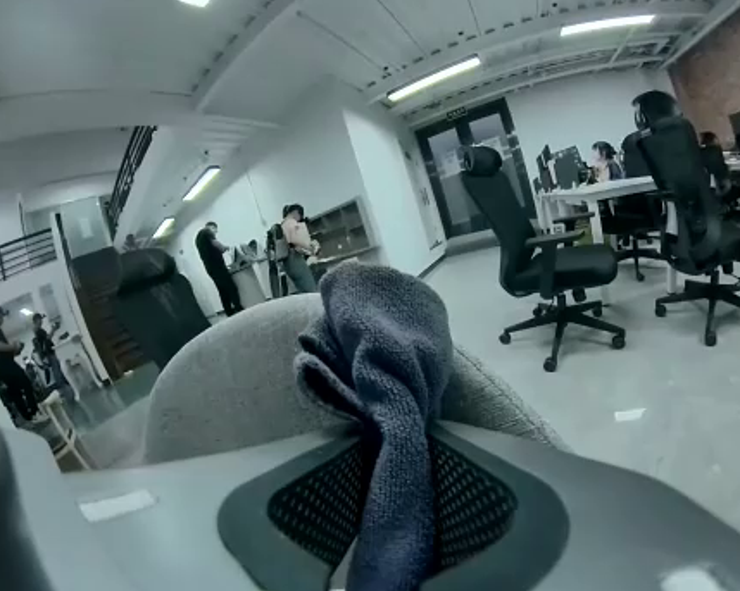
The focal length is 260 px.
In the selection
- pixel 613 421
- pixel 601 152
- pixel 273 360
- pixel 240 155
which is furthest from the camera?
pixel 240 155

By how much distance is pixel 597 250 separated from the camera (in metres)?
0.946

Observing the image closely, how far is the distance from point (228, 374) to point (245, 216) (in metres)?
4.271

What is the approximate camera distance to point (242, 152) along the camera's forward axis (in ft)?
11.194

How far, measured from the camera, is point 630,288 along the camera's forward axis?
123.6 cm

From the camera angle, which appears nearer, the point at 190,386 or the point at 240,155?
the point at 190,386

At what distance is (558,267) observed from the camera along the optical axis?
929 millimetres

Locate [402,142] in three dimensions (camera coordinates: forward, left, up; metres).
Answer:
(3.757, -0.473, 2.437)

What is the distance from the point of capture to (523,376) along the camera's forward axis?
101.6 centimetres

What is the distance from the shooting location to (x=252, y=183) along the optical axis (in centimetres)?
351.2

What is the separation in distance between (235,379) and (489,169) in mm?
1404

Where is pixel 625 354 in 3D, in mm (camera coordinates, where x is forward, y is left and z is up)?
(816, -1113, -262)

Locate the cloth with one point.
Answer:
(387, 414)

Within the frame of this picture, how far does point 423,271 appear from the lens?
3.527 metres

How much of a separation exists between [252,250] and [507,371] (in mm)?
3751

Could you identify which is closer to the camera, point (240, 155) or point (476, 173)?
point (476, 173)

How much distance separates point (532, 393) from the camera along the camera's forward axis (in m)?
0.898

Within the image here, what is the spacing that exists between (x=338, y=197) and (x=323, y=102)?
1.134 meters
